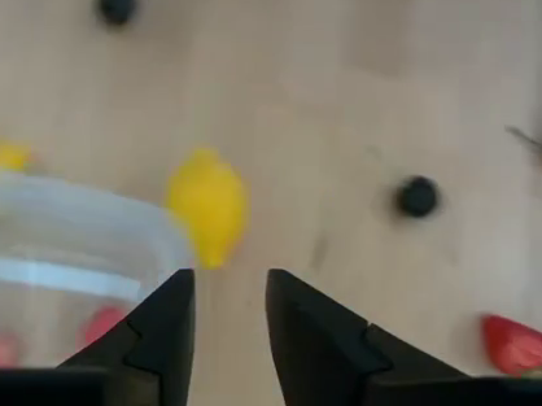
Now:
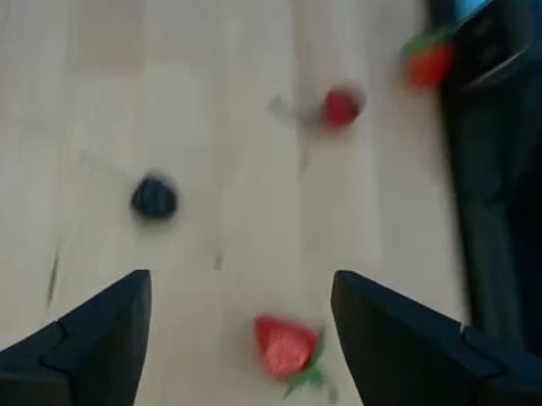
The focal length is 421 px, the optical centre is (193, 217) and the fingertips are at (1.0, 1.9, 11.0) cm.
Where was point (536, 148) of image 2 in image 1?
out of view
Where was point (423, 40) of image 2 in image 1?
out of view
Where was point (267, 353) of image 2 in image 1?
[505, 348]
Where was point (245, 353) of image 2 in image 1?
[468, 345]
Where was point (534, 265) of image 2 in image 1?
out of view
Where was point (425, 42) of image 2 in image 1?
out of view
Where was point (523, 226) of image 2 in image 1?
out of view
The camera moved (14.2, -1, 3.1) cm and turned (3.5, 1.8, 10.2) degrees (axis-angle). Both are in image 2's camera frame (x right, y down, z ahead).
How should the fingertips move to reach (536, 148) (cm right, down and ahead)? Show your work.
Same point in image 1: out of view, so can't triangulate
Depth ≈ 25.2 cm
Right of the camera ≈ 20.8 cm
Down from the camera ≈ -4.2 cm
From the fingertips = (right, down, depth) − fingertips = (20.8, -4.2, 25.2) − (1.0, 1.9, 11.0) = (19.8, -6.1, 14.2) cm
Between the fingers? no
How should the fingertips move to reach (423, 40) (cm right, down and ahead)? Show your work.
Same point in image 1: out of view, so can't triangulate
Depth ≈ 26.4 cm
Right of the camera ≈ 14.6 cm
Down from the camera ≈ -11.2 cm
From the fingertips = (right, down, depth) − fingertips = (14.6, -11.2, 26.4) − (1.0, 1.9, 11.0) = (13.6, -13.1, 15.4) cm
Between the fingers? no
